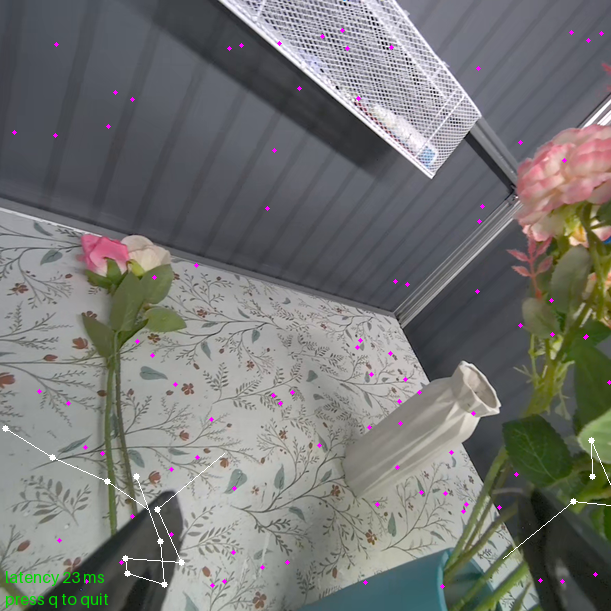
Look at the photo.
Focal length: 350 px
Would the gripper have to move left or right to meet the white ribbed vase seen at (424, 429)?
Right.
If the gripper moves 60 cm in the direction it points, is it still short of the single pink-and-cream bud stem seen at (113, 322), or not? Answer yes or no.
No.
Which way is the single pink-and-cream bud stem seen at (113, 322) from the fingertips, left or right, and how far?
Left by 27.4 cm.
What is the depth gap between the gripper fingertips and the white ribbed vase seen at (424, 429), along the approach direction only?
26.8 cm.
